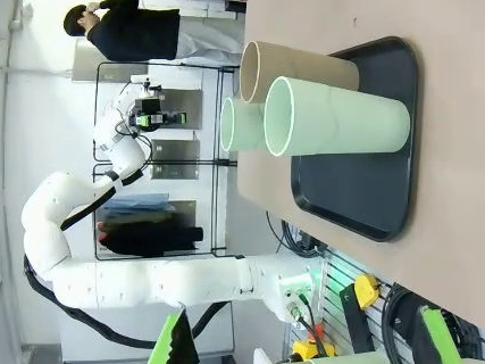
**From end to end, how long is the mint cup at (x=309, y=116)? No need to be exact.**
7 in

